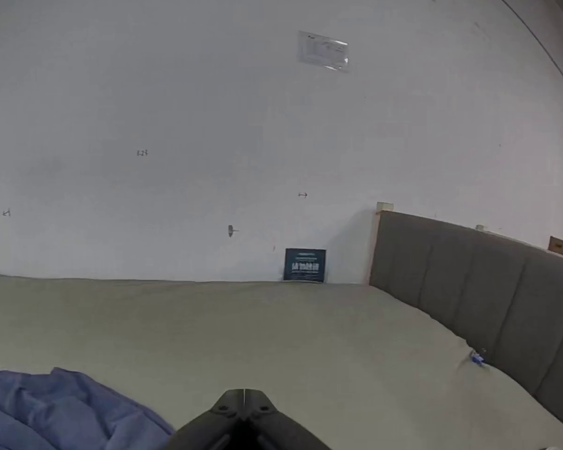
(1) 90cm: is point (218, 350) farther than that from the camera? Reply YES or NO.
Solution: NO
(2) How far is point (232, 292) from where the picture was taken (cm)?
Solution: 82.9cm
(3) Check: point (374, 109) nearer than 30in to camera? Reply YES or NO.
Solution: NO
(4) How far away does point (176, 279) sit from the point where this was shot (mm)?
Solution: 938mm
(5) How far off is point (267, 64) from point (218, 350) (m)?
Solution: 1.002m
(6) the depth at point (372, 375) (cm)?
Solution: 43.3cm
